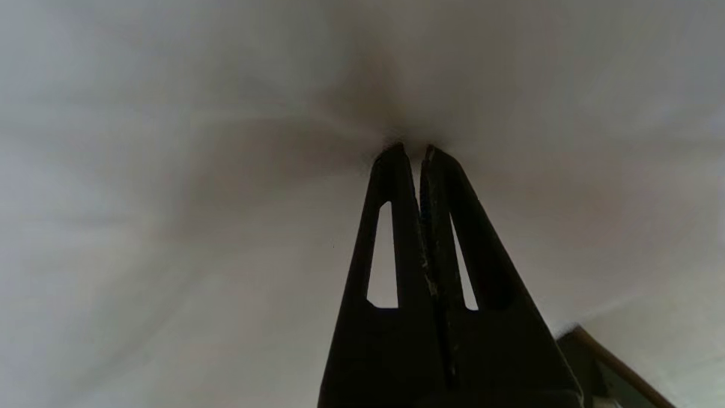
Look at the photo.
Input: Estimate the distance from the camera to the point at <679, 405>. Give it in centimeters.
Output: 72.6 cm
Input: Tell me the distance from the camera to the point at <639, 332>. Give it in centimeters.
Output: 70.1 cm
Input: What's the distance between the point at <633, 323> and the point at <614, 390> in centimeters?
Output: 10.3 cm
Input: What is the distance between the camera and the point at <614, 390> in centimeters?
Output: 66.6 cm
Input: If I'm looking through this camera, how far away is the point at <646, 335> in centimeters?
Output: 69.8 cm
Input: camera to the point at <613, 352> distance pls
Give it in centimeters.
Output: 73.1 cm
